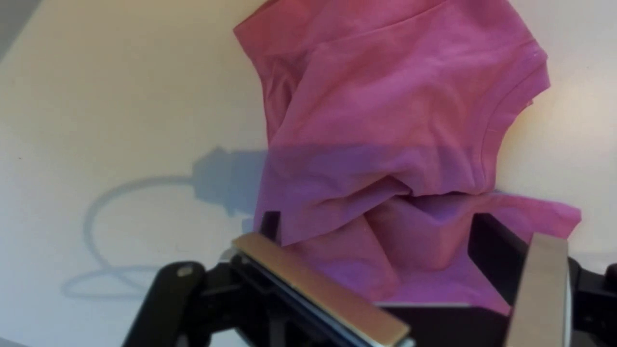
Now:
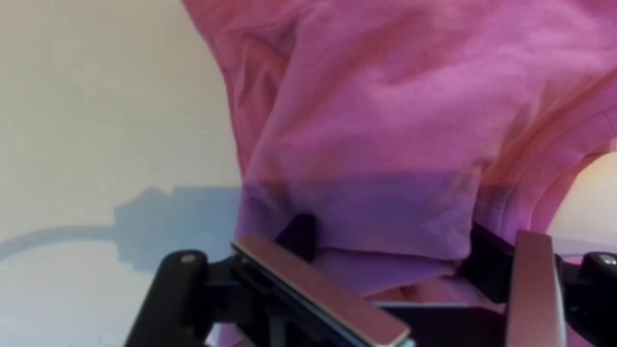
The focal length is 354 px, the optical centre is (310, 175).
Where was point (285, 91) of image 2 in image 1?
[298, 94]
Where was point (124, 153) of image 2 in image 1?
[199, 130]
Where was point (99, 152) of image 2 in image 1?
[184, 129]
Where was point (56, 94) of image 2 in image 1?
[158, 94]
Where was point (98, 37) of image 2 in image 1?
[184, 60]
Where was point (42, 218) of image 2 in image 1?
[148, 170]
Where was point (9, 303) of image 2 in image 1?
[127, 223]
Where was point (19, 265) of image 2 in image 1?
[134, 199]
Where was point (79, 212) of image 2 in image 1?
[171, 166]
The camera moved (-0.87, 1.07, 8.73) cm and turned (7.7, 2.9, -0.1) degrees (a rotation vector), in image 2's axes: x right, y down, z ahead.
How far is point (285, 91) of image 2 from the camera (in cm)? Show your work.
In image 1: (298, 94)
Lens distortion: small
Corrected for the turn = (298, 94) rotated by (-7.7, -2.9, 0.1) degrees = (281, 143)
Disparity in y = 143 − 91 = 52 px
Pixels from centre = 143 − 175 = -32 px
Depth = (focal length × move down − pixels from centre × move ahead) / disparity = (354 × 1.07 − (-32) × 8.73) / 52 = (378.78 − (-279.36)) / 52 = 658.14 / 52 = 12.7 cm
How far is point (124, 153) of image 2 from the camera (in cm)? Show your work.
In image 1: (199, 130)
Lens distortion: small
Corrected for the turn = (199, 130) rotated by (-7.7, -2.9, 0.1) degrees = (180, 177)
Disparity in x = 180 − 124 = 56 px
Pixels from centre = 180 − 310 = -130 px
Depth = (focal length × move right − pixels from centre × move ahead) / disparity = (354 × (-0.87) − (-130) × 8.73) / 56 = (-307.98 − (-1134.9)) / 56 = 826.92 / 56 = 14.8 cm
